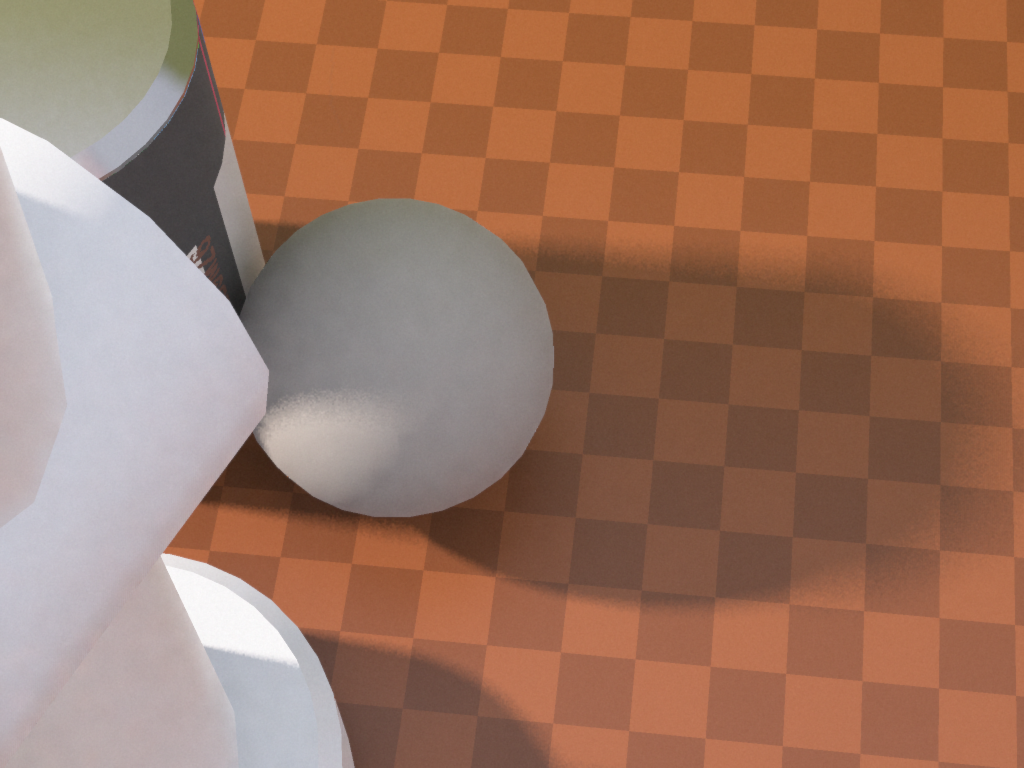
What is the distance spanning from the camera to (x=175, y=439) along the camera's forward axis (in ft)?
0.803

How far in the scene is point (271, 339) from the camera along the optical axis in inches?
14.79

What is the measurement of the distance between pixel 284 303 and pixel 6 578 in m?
0.155

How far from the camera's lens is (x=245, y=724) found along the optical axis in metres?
0.360

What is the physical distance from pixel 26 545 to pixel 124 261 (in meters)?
0.037

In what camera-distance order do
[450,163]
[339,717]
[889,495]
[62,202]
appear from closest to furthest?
[62,202]
[339,717]
[889,495]
[450,163]

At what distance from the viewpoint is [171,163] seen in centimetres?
35.0

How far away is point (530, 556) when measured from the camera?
0.413 m

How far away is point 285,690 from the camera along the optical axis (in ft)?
1.190

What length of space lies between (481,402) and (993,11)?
7.65 inches

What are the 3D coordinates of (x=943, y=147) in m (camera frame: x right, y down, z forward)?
(0.105, -0.057, 0.462)

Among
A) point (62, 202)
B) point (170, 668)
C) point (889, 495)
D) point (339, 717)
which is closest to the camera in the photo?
point (62, 202)

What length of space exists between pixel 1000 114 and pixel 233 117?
0.189 m

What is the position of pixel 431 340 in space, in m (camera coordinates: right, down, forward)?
(-0.016, -0.008, 0.367)

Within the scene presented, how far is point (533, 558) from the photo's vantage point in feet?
1.353

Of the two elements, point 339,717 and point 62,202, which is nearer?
point 62,202

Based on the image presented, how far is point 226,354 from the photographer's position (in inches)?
9.77

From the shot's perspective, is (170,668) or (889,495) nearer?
(170,668)

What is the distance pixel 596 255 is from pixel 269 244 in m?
0.078

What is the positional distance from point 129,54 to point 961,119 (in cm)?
21.7

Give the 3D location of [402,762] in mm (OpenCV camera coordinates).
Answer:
(-22, 78, 391)

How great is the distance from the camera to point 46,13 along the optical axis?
349 mm
